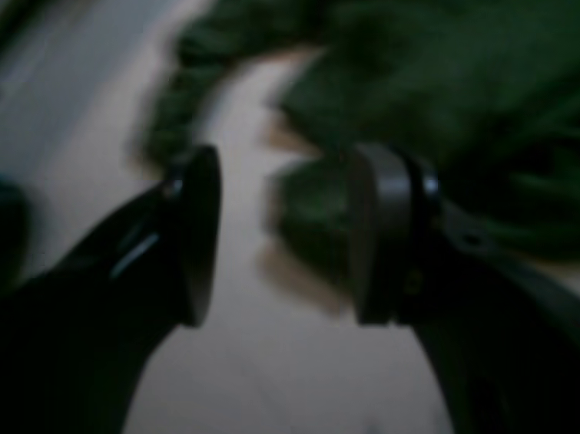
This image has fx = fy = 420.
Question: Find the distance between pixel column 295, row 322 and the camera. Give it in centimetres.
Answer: 26.4

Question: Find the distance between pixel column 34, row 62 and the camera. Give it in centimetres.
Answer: 38.8

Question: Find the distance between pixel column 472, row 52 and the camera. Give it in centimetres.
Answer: 23.2

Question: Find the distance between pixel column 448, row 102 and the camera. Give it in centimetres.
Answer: 23.1

